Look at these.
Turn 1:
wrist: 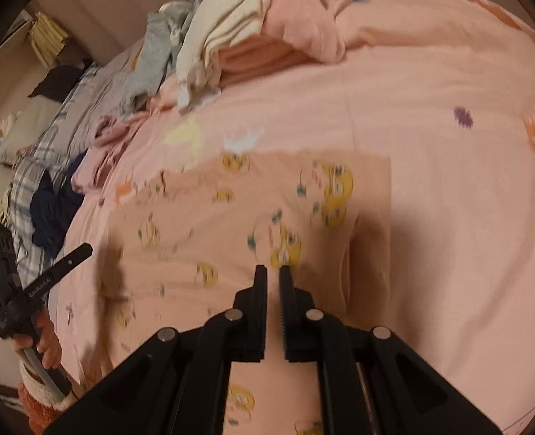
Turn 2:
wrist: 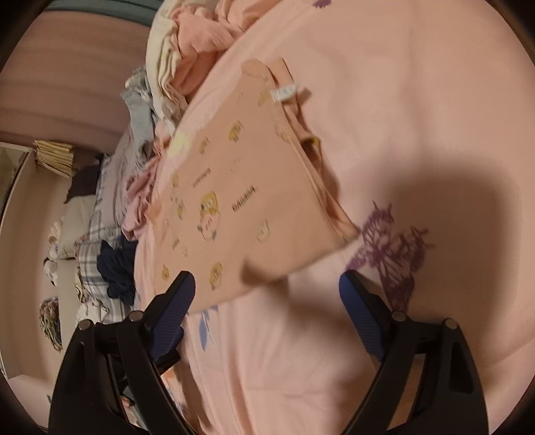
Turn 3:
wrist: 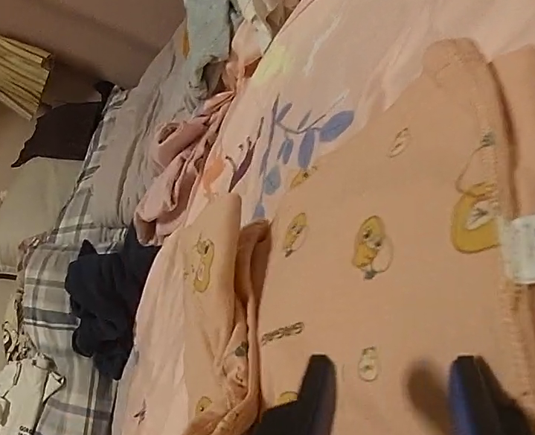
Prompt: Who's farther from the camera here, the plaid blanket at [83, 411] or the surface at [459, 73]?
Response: plaid blanket at [83, 411]

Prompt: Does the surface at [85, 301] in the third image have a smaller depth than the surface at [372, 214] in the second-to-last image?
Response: Nope

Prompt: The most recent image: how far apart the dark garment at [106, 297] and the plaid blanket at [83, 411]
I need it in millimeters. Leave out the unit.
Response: 272

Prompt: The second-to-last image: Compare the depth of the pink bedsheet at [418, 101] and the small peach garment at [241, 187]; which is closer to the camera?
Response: pink bedsheet

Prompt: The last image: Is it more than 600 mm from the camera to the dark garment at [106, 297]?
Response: Yep

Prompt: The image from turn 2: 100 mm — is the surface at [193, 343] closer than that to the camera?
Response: Nope

